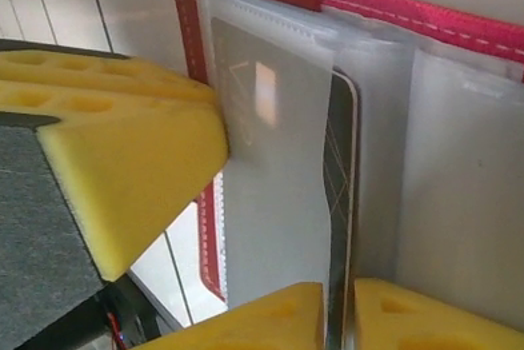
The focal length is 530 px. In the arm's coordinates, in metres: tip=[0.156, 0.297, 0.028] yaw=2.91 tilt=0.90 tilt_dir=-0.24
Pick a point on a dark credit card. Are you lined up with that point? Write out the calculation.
Dark credit card: at (342, 175)
Where the gripper would land if it went straight down: (377, 282)
Error right in the picture ~ -0.006 m
Error up in the picture ~ 0.022 m
Picture right, in the arm's axes = (cos(yaw), sin(yaw)) = (cos(2.91), sin(2.91)) = (-0.973, 0.230)
Picture up, in the arm's axes = (-sin(yaw), cos(yaw)) = (-0.230, -0.973)
Move = error right * picture right + error up * picture up = -0.006 * (-0.973, 0.230) + 0.022 * (-0.230, -0.973) = (0.001, -0.023) m
Target = tip + move = (0.156, 0.297) + (0.001, -0.023) = (0.157, 0.274) m
Length of the move = sqrt(0.001**2 + (-0.023)**2) = 0.023 m
Lined up (within 0.02 m)? 0.023 >= 0.02, so no
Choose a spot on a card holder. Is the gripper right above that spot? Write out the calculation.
Card holder: at (459, 28)
Where the gripper would land if it went straight down: (377, 282)
Error right in the picture ~ 0.009 m
Error up in the picture ~ 0.049 m
Picture right, in the arm's axes = (cos(yaw), sin(yaw)) = (cos(2.91), sin(2.91)) = (-0.973, 0.230)
Picture up, in the arm's axes = (-sin(yaw), cos(yaw)) = (-0.230, -0.973)
Move = error right * picture right + error up * picture up = 0.009 * (-0.973, 0.230) + 0.049 * (-0.230, -0.973) = (-0.020, -0.046) m
Target = tip + move = (0.156, 0.297) + (-0.020, -0.046) = (0.136, 0.251) m
Length of the move = sqrt((-0.020)**2 + (-0.046)**2) = 0.050 m
Lined up (within 0.02 m)? 0.050 >= 0.02, so no
